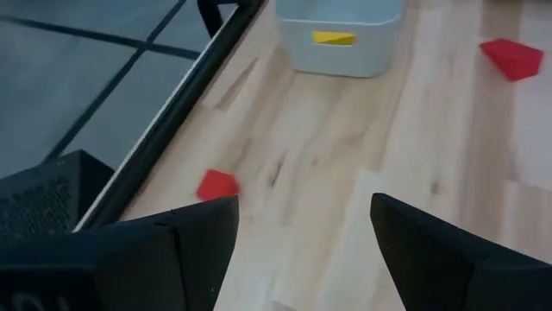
Operator: The red wedge - up or down from the gripper's centerline in the wrist image?
Robot: up
Operator: Say whether the arm needs to shift left or right to align with the red wedge.
Robot: right
Operator: Is the small red cube positioned less than 0.09 m from the arm's fingertips? Write 1 for yes and 0 for no.
Robot: 0
